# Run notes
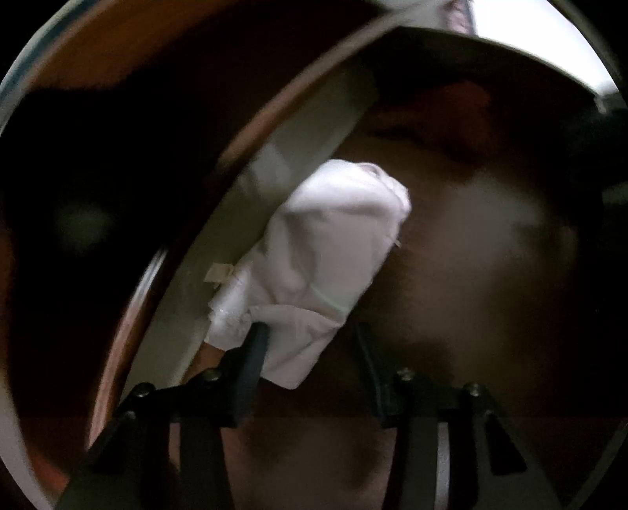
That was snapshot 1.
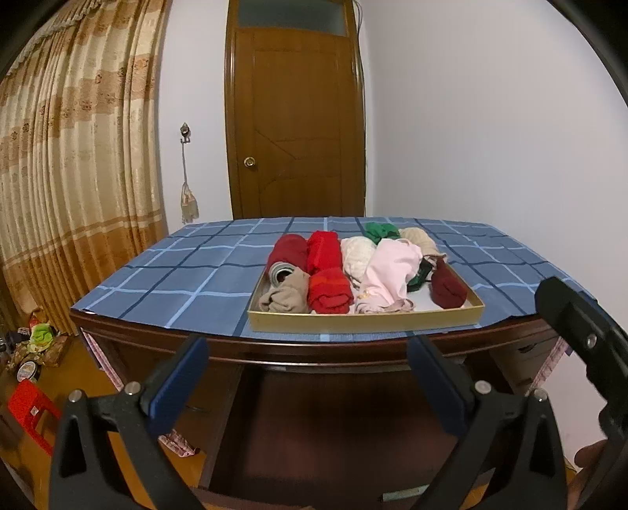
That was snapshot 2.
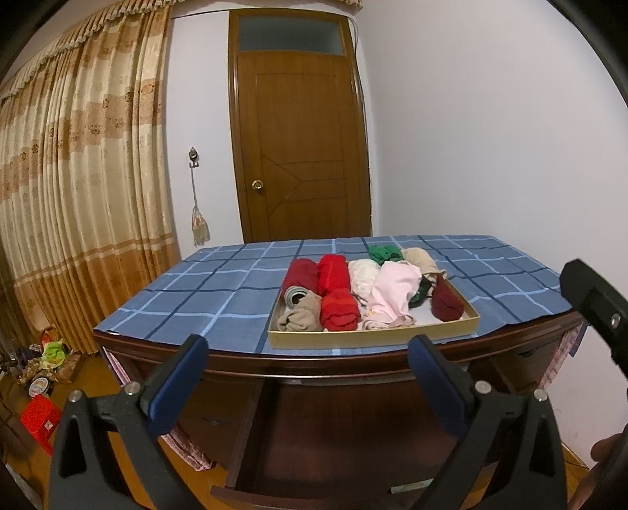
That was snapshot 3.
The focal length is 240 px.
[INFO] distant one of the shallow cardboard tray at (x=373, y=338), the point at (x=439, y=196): The point at (x=439, y=196)
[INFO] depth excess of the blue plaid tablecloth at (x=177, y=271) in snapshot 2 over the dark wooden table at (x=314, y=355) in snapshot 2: 159 mm
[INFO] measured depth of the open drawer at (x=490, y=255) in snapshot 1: 106 mm
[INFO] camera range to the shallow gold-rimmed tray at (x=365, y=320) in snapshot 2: 264 mm
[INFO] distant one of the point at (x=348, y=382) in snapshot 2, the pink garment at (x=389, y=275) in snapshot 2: The point at (x=348, y=382) in snapshot 2
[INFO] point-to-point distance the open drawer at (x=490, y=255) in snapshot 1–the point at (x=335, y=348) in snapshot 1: 104 mm
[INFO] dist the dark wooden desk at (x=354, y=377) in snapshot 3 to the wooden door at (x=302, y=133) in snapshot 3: 1475 mm
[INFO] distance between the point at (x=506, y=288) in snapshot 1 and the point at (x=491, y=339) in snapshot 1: 30 mm
